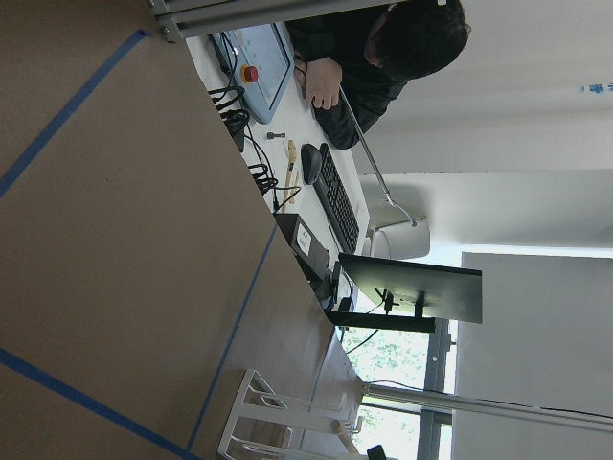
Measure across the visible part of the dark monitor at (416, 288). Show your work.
Real size ≈ 31.0 cm
Edges: (353, 281), (480, 297)
Size in pixels = √((480 - 353)² + (297 - 281)²) = 128 px
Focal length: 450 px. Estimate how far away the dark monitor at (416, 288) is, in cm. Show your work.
Depth = focal length × real size / size in pixels = 450 × 31.0 / 128 = 109.0 cm
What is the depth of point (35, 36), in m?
0.379
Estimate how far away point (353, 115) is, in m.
1.295
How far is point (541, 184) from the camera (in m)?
2.186
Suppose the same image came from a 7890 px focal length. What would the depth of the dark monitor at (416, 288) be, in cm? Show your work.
Depth = focal length × real size / size in pixels = 7890 × 31.0 / 128 = 1910.9 cm
